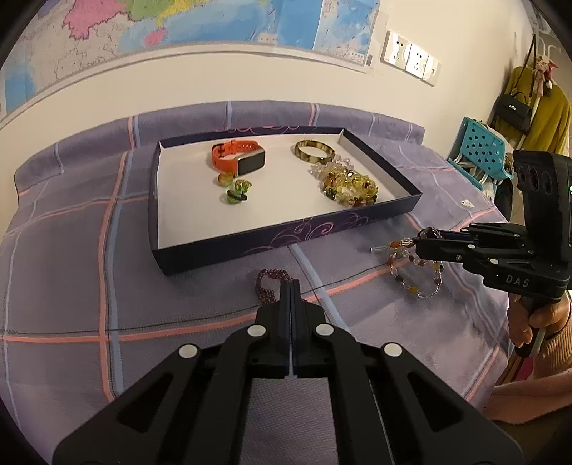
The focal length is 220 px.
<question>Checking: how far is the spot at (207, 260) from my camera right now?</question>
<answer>approx. 16 centimeters</answer>
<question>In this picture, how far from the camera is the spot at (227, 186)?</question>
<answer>approx. 23 centimeters</answer>
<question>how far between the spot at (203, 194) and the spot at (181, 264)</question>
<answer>approx. 9 centimeters</answer>
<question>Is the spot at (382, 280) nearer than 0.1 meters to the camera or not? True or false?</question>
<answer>false</answer>
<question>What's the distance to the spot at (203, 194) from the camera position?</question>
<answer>approx. 22 centimeters</answer>
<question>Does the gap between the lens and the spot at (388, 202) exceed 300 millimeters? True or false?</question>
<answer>false</answer>
